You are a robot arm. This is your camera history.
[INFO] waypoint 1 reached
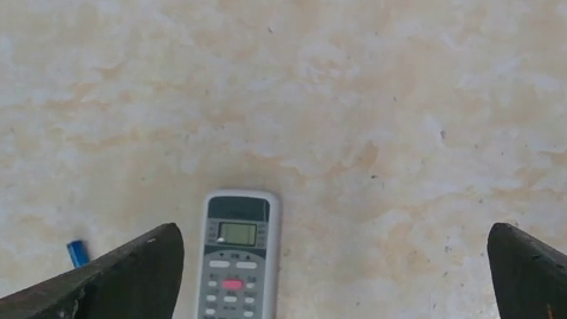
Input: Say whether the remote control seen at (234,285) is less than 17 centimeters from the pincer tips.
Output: nope
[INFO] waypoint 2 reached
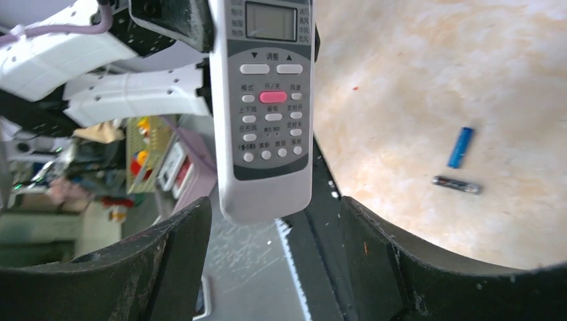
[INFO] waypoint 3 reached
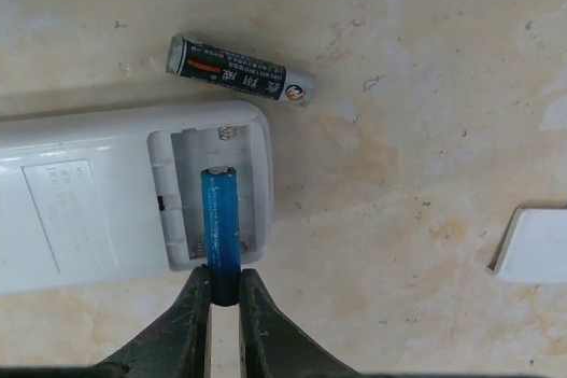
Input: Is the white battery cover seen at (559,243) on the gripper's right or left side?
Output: right
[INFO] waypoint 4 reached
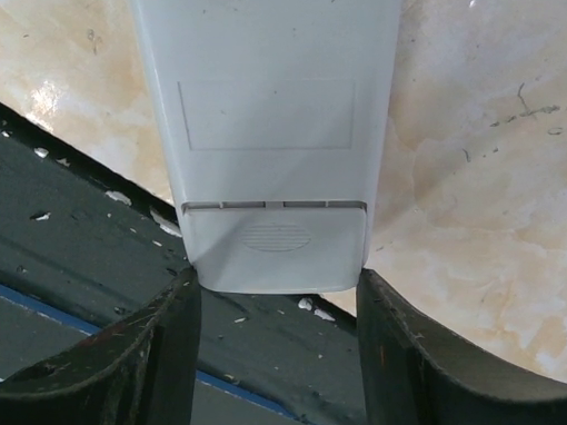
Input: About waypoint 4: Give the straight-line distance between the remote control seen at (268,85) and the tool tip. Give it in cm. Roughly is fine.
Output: approximately 7 centimeters
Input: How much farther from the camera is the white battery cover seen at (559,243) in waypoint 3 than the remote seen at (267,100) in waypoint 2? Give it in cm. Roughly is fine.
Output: 4 centimeters
